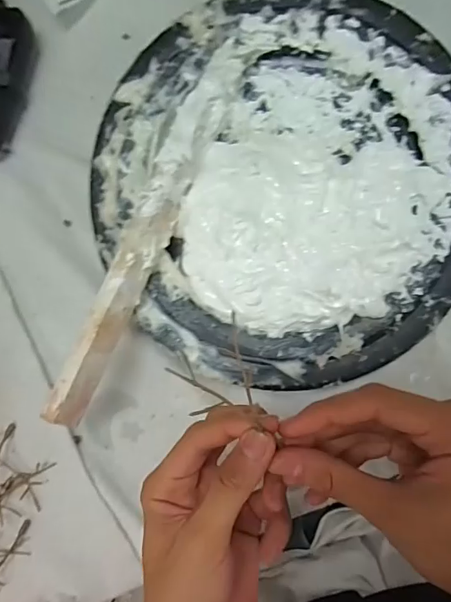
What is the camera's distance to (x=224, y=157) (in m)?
0.320

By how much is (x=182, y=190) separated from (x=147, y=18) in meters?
0.160

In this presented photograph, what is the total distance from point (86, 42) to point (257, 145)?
17.2 cm

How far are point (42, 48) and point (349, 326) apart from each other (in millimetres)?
326

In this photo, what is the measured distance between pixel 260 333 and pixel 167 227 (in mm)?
99

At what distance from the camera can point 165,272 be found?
0.324 m

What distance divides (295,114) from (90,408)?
0.280 meters

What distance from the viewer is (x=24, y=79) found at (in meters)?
0.379

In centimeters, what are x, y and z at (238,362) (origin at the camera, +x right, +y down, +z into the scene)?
(0.9, 4.4, 31.3)

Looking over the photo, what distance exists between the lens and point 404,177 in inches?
12.09

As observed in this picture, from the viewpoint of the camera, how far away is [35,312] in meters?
0.376

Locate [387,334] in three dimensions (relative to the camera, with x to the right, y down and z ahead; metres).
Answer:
(0.112, 0.024, 0.300)

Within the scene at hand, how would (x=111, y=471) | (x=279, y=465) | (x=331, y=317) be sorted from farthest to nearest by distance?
(x=111, y=471) > (x=331, y=317) > (x=279, y=465)

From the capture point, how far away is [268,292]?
12.11 inches

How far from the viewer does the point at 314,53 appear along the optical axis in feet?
1.069

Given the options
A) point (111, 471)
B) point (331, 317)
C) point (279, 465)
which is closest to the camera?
point (279, 465)

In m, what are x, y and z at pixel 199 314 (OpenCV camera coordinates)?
(-0.019, 0.011, 0.319)

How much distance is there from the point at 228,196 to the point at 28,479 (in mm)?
287

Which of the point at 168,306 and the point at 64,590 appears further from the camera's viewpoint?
the point at 64,590

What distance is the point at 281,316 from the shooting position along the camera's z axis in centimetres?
30.6

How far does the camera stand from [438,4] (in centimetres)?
35.9

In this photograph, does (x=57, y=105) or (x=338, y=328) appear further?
(x=57, y=105)
